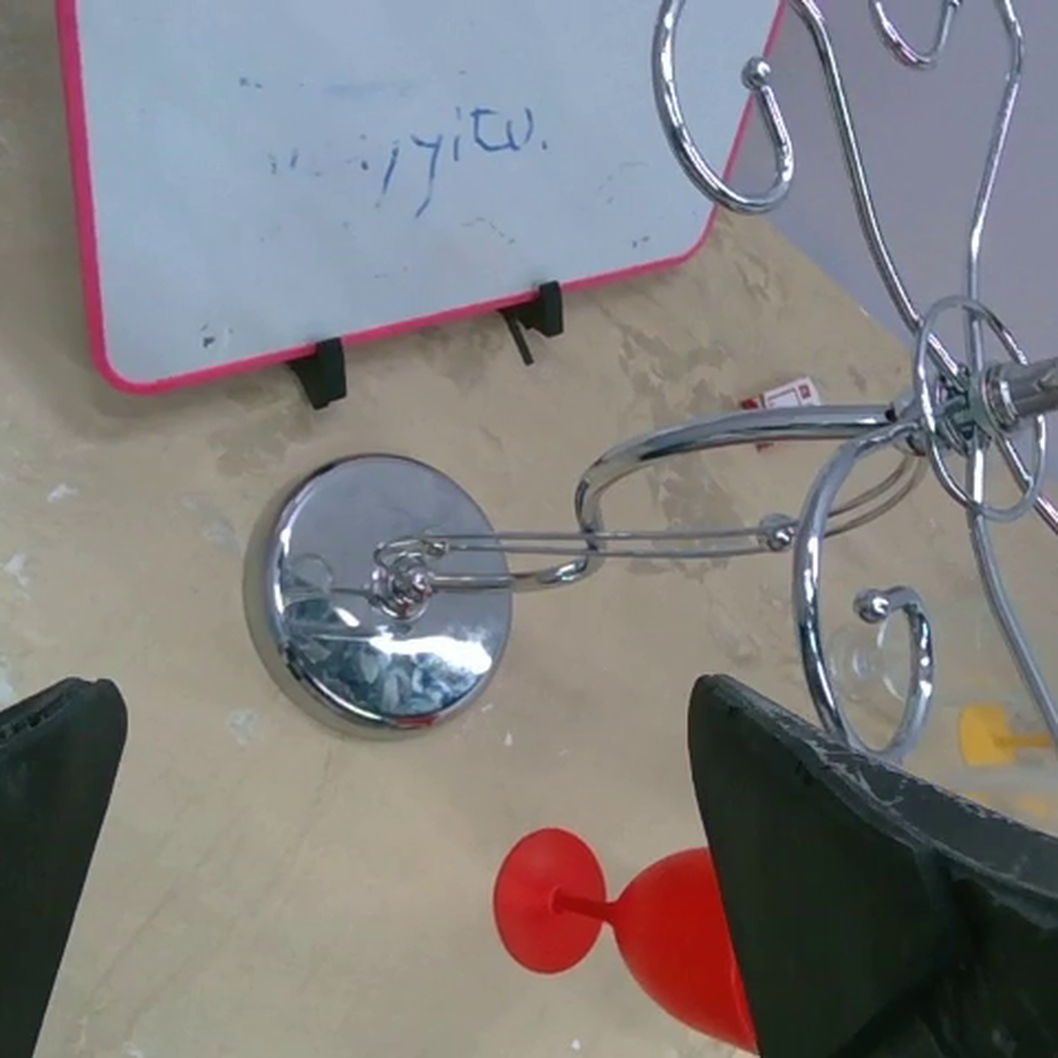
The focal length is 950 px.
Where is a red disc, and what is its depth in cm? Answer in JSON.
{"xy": [549, 869], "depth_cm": 51.4}
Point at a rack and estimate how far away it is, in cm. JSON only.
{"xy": [380, 611], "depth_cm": 47.2}
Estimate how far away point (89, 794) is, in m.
0.134
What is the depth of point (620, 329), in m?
0.632
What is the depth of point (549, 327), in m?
0.551
